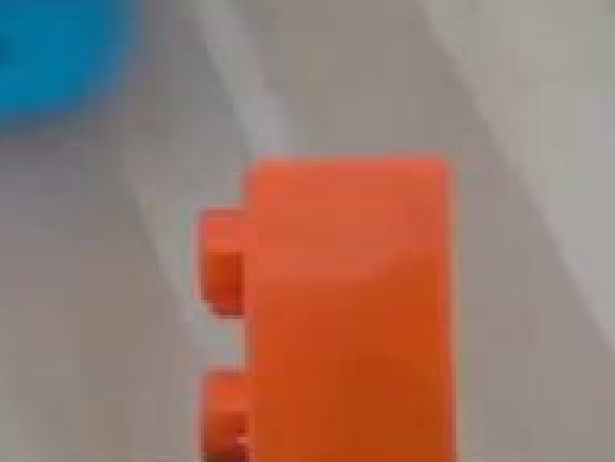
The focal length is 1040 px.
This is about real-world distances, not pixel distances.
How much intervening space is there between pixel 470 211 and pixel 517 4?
0.205 ft

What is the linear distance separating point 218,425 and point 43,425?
154 mm

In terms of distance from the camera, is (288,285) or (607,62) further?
(607,62)

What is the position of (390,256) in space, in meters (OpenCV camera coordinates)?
(0.007, 0.003, 0.097)

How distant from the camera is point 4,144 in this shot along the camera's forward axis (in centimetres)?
27.2

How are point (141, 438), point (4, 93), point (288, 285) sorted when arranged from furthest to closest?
point (4, 93) > point (141, 438) > point (288, 285)

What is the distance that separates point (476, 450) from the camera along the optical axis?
23.6 centimetres

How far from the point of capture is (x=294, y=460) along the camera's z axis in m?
0.093

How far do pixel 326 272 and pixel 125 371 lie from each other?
6.25 inches

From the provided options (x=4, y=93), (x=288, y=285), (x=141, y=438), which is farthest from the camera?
(x=4, y=93)

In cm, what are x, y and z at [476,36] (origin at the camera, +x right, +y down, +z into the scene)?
(4.4, -5.0, 28.3)

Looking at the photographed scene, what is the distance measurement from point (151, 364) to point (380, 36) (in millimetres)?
108

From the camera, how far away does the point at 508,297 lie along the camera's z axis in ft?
0.827

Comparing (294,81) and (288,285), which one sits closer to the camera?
(288,285)

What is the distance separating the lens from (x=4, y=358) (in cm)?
24.7

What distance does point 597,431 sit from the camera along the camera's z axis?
0.237 metres

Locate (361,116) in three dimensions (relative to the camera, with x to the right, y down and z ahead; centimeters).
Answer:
(1.3, -2.9, 27.4)

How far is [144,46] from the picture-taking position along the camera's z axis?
0.284 meters

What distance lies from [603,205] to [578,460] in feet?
0.214

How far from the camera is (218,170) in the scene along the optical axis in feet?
0.878

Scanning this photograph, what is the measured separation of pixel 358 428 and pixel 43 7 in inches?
6.69

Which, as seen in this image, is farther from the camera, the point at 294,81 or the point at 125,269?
the point at 294,81

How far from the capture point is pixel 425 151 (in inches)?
10.58
